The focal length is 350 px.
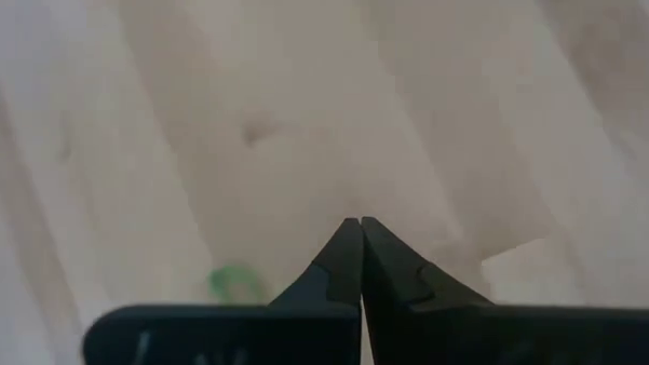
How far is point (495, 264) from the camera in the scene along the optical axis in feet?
0.618

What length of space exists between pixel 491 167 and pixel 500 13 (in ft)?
0.292

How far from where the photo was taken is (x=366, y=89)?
0.203 m

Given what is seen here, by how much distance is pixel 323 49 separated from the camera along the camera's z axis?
0.208 meters

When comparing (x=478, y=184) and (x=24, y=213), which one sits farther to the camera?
(x=24, y=213)

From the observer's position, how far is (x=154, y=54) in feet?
0.719

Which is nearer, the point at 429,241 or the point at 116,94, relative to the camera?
the point at 429,241

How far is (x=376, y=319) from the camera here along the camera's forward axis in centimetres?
8.6

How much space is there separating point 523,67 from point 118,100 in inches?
9.56

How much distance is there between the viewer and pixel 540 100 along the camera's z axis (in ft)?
0.630

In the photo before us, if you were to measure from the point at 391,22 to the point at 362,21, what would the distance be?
0.056 feet

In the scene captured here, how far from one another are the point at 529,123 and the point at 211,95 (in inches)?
7.27

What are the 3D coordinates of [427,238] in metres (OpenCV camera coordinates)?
(0.057, 0.031, 0.193)

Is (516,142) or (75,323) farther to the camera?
(75,323)

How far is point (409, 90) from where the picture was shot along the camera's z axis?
0.200m

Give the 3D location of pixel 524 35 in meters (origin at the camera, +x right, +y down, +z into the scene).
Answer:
(0.113, -0.083, 0.196)

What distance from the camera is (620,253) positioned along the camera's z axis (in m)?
0.182
